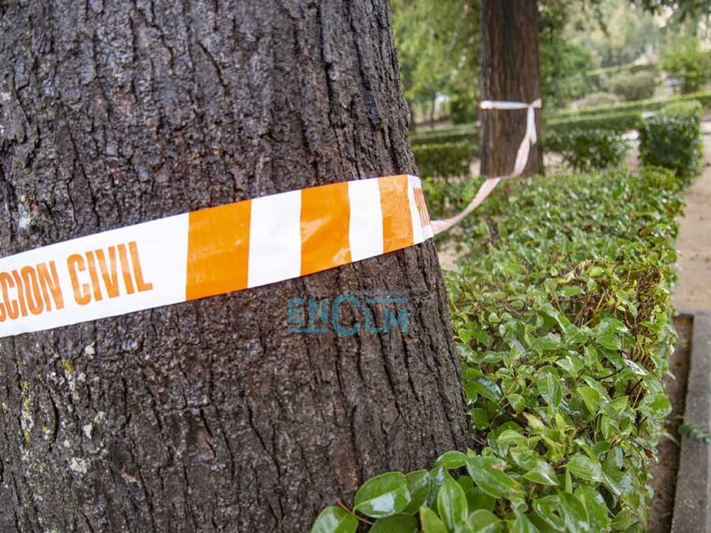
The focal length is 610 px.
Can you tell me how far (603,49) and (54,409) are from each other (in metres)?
59.8

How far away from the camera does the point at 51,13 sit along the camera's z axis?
3.70 feet

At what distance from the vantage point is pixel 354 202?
130cm

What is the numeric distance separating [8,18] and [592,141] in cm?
1365

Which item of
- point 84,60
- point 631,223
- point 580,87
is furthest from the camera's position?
point 580,87

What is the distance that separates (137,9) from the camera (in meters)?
1.13

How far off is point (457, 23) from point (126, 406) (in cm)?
1105

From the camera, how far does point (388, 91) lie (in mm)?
1392

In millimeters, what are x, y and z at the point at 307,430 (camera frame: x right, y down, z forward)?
(-100, 338, 1253)

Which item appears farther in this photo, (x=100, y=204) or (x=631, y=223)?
(x=631, y=223)

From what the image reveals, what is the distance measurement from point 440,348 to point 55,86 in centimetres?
100

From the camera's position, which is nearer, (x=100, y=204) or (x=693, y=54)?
(x=100, y=204)

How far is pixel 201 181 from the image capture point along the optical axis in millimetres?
1173

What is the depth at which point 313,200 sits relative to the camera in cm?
124

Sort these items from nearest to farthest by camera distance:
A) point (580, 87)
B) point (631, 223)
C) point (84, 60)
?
point (84, 60) < point (631, 223) < point (580, 87)

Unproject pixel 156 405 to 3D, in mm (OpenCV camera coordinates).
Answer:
(-393, 274, 1194)

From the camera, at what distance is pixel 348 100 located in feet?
4.21

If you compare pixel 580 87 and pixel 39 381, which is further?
pixel 580 87

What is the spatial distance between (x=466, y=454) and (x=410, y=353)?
0.88 feet

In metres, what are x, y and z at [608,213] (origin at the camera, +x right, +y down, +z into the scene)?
(1.61, -0.34, 3.95)

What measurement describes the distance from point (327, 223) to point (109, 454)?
2.12 feet

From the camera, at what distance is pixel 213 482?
4.02 ft

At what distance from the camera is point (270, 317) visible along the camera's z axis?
1219mm
